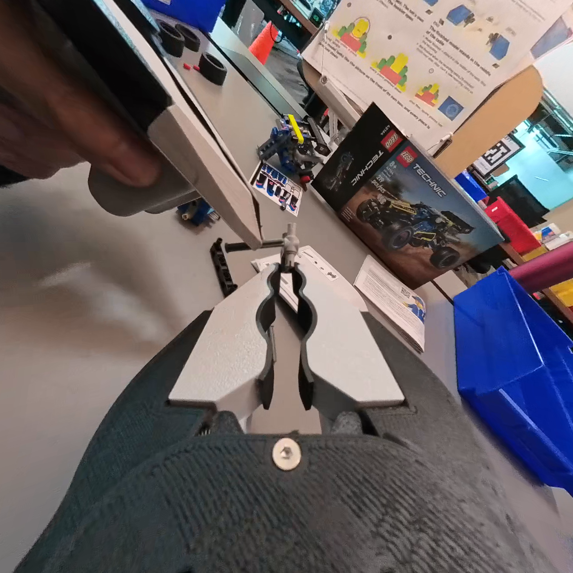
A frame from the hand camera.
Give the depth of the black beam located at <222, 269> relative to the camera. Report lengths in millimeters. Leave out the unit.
210
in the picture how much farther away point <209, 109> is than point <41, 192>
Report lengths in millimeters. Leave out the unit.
189
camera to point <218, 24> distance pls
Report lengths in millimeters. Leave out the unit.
592
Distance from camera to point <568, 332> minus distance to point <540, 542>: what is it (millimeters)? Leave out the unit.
1265
